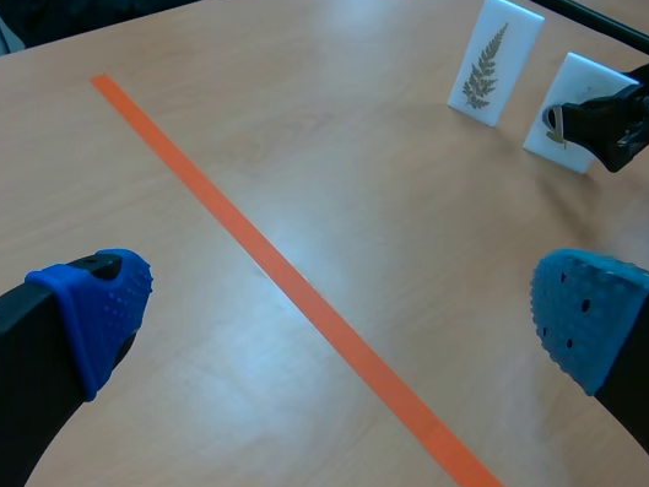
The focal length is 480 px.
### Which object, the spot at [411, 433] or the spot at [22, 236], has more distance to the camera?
It would be the spot at [22, 236].

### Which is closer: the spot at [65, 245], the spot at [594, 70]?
The spot at [65, 245] sits closer.

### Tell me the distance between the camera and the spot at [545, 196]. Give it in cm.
The spot at [545, 196] sits about 44.3 centimeters away.

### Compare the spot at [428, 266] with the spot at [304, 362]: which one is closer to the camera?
The spot at [304, 362], by the look of it.

